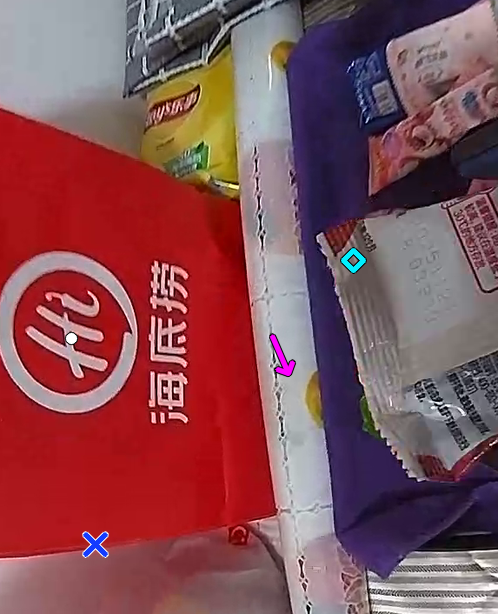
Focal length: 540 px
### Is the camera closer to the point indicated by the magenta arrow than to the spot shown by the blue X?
No.

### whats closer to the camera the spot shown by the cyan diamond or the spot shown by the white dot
The spot shown by the cyan diamond.

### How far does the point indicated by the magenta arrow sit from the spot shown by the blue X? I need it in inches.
5.6 in.

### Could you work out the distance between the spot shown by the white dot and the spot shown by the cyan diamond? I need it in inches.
7.6 in.

